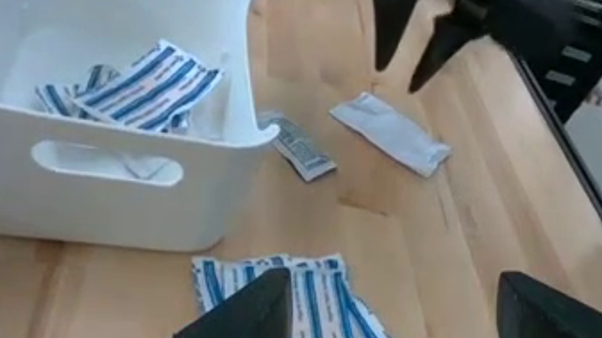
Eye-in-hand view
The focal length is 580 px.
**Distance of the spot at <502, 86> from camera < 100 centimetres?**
yes

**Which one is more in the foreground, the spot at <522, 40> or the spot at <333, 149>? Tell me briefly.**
The spot at <522, 40>.

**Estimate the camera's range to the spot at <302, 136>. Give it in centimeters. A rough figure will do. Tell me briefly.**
Looks like 40 centimetres.

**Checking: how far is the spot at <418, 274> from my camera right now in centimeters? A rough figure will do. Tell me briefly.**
Approximately 34 centimetres.

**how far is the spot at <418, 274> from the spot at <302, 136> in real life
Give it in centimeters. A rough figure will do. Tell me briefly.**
Approximately 12 centimetres.

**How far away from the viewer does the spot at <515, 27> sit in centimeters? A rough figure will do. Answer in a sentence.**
The depth is 34 centimetres.

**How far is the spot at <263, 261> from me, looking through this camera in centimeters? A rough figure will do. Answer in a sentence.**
It's about 31 centimetres away.

